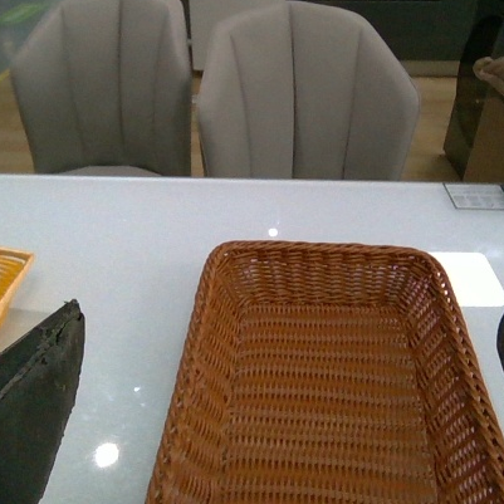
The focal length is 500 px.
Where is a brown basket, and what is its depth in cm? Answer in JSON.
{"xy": [329, 385], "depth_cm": 47.0}
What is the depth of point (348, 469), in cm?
40.5
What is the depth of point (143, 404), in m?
0.456
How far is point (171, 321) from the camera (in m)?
0.537
